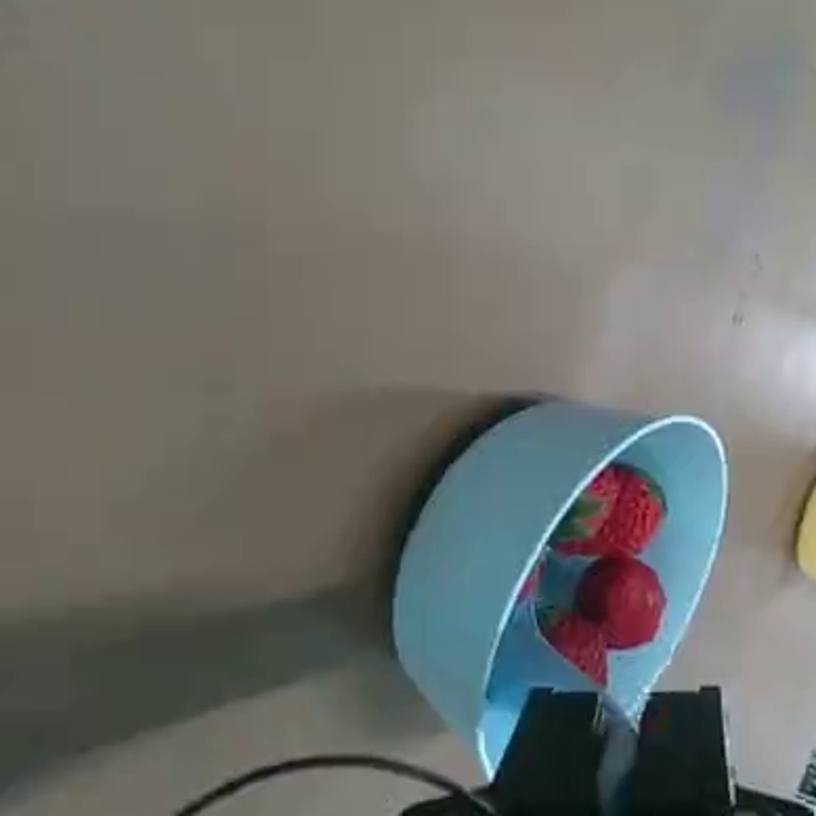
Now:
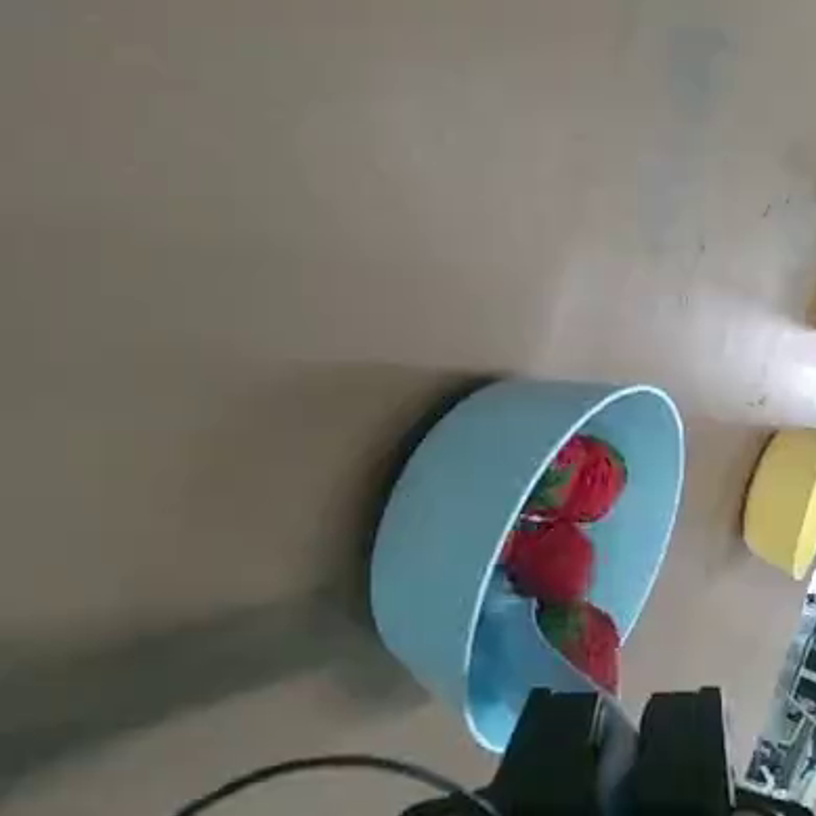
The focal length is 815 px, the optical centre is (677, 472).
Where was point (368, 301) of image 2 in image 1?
[395, 324]
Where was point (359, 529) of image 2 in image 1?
[384, 556]
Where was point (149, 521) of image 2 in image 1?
[159, 550]
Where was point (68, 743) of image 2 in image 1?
[71, 773]
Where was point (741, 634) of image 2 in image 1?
[793, 656]
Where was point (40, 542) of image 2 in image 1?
[43, 572]
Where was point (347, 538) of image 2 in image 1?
[370, 564]
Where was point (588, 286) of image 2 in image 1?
[634, 306]
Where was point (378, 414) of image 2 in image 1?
[406, 439]
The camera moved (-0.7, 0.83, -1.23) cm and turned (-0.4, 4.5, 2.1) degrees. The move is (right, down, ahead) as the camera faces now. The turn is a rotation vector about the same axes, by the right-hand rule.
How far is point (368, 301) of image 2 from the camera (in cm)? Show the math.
Same point in image 1: (395, 324)
Lens distortion: small
With the camera's turn undone = (395, 324) rotated by (0.4, -4.5, -2.1) degrees = (315, 325)
Shift in x = 315 − 368 = -53 px
Pixels from centre = 315 − 677 = -362 px
Depth = (focal length × move right − pixels from centre × move ahead) / shift = (815 × (-0.7) − (-362) × (-1.23)) / (-53) = (-570.5 − 445.26) / (-53) = -1015.76 / (-53) = 19.2 cm
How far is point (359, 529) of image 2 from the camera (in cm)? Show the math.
Same point in image 1: (384, 556)
Lens distortion: small
With the camera's turn undone = (384, 556) rotated by (0.4, -4.5, -2.1) degrees = (313, 565)
Shift in x = 313 − 359 = -46 px
Pixels from centre = 313 − 677 = -364 px
Depth = (focal length × move right − pixels from centre × move ahead) / shift = (815 × (-0.7) − (-364) × (-1.23)) / (-46) = (-570.5 − 447.72) / (-46) = -1018.22 / (-46) = 22.1 cm
